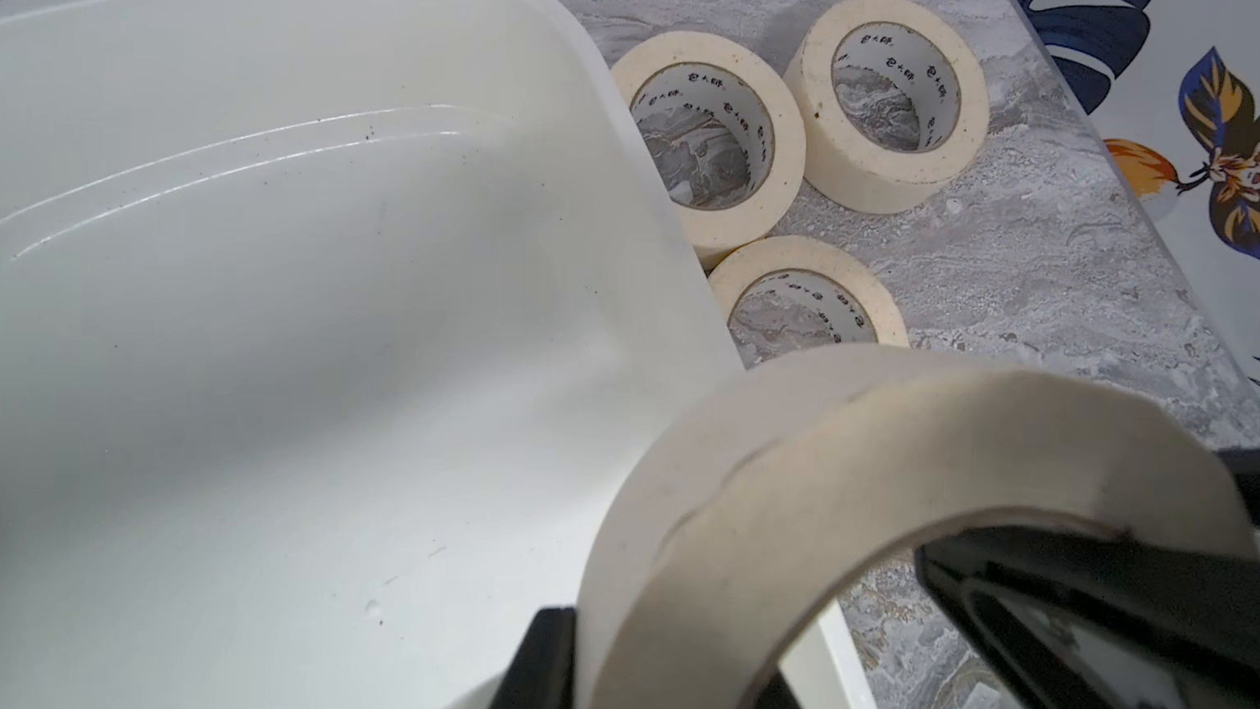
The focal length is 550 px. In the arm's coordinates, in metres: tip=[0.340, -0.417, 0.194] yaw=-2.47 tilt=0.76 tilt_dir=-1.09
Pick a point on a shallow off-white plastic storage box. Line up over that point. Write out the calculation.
Shallow off-white plastic storage box: at (298, 329)
Spot straight below the gripper: (645, 643)
Offset right in the picture: about -0.135 m
Offset up in the picture: about 0.096 m
Picture right, in the arm's axes = (cos(yaw), sin(yaw)) = (cos(-2.47), sin(-2.47)) = (-0.783, -0.622)
Picture up, in the arm's axes = (-sin(yaw), cos(yaw)) = (0.622, -0.783)
Move = offset right * picture right + offset up * picture up = -0.135 * (-0.783, -0.622) + 0.096 * (0.622, -0.783) = (0.165, 0.009) m
Goal = tip + move = (0.340, -0.417) + (0.165, 0.009) = (0.505, -0.408) m
Distance to move = sqrt(0.165^2 + 0.009^2) = 0.165 m
Lined up to begin with (within 0.02 m)? 0.165 >= 0.02, so no
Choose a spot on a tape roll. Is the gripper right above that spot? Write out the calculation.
Tape roll: at (877, 43)
Spot straight below the gripper: (645, 643)
Offset right in the picture: about 0.171 m
Offset up in the picture: about 0.272 m
Picture right, in the arm's axes = (cos(yaw), sin(yaw)) = (cos(-2.47), sin(-2.47)) = (-0.783, -0.622)
Picture up, in the arm's axes = (-sin(yaw), cos(yaw)) = (0.622, -0.783)
Move = offset right * picture right + offset up * picture up = 0.171 * (-0.783, -0.622) + 0.272 * (0.622, -0.783) = (0.035, -0.319) m
Goal = tip + move = (0.340, -0.417) + (0.035, -0.319) = (0.375, -0.736) m
Distance to move = sqrt(0.035^2 + (-0.319)^2) = 0.321 m
Lined up (within 0.02 m)? 0.321 >= 0.02, so no
